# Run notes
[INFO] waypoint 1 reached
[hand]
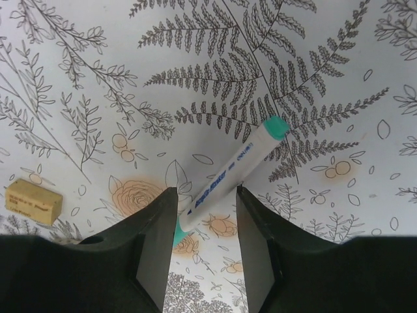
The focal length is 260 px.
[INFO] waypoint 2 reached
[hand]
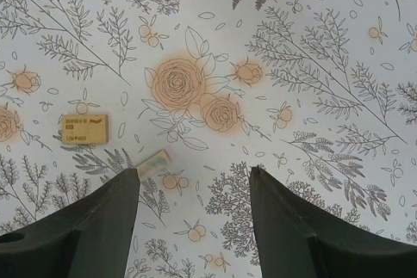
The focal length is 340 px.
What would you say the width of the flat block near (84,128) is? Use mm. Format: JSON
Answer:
{"answer_mm": 22}
